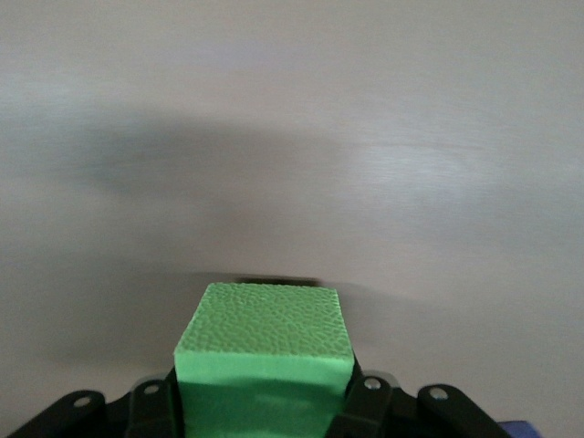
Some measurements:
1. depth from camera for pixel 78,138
About 16.9 cm.
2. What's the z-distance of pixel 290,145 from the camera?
About 17.1 cm.
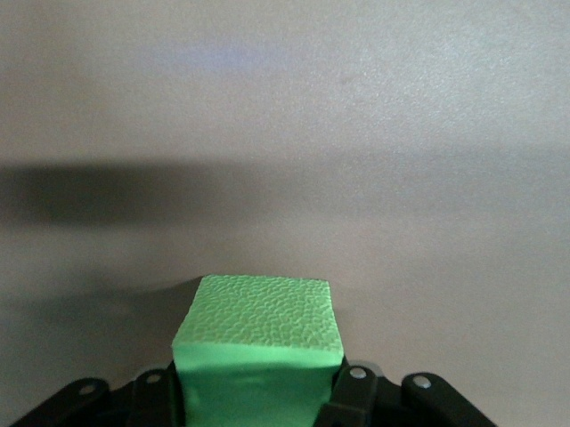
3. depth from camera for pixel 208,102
About 14.8 cm.
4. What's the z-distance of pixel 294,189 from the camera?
About 15.7 cm.
